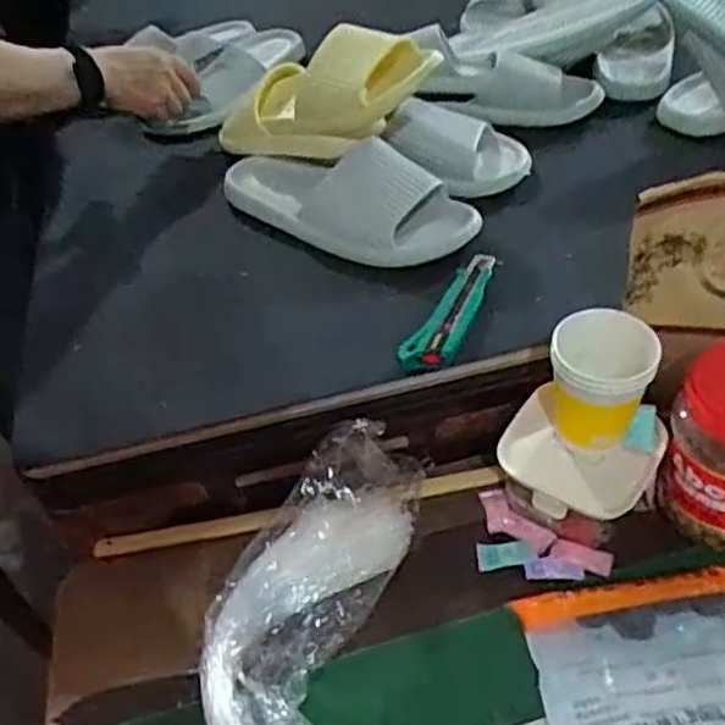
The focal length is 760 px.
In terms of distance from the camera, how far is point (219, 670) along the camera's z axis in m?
0.51

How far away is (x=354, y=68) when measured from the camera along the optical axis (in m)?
0.73

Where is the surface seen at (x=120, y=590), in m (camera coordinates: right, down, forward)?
(-0.193, 0.181, 0.605)

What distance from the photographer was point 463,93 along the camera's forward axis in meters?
0.91

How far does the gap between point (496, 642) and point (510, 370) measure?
212 mm

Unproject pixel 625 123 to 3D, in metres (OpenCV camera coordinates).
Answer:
(0.301, -0.273, 0.869)

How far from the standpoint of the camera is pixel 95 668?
56.0 centimetres

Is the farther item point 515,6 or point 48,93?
point 515,6

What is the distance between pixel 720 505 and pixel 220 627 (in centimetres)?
36.6

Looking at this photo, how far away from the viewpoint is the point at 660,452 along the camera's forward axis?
0.58 m

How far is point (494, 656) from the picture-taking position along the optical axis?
53.6cm

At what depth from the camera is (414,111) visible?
761 millimetres

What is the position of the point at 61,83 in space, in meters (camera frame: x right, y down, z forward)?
(-0.293, -0.272, 0.741)

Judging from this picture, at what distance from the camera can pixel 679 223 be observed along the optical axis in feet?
1.78

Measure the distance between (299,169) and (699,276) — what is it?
428mm

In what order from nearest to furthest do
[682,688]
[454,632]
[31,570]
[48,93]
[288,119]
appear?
[682,688] < [454,632] < [48,93] < [288,119] < [31,570]

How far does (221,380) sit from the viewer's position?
65.4 cm

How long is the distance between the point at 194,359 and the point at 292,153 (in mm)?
288

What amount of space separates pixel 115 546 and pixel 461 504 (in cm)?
29.3

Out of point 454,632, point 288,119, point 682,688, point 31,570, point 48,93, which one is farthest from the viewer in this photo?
point 31,570

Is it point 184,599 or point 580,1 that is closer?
point 184,599

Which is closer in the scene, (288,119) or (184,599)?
(184,599)

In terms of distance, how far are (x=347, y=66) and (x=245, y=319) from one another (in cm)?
26.9
